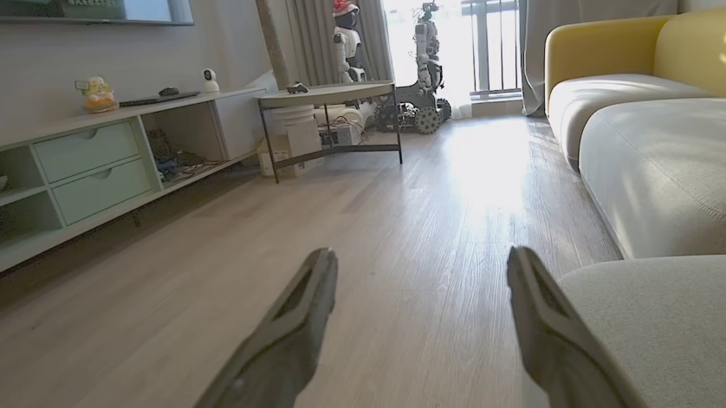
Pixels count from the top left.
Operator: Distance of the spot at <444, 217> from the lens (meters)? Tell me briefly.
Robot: Estimated at 1.60 m.
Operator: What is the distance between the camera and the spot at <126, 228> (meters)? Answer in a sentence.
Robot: I'd say 2.07 m.
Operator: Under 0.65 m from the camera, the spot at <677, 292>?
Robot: yes
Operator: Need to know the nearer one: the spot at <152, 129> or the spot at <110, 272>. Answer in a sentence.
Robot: I'd say the spot at <110, 272>.
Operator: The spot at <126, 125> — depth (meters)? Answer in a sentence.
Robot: Its depth is about 1.78 m.
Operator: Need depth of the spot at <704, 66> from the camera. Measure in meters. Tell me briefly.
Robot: 1.61 m, roughly.
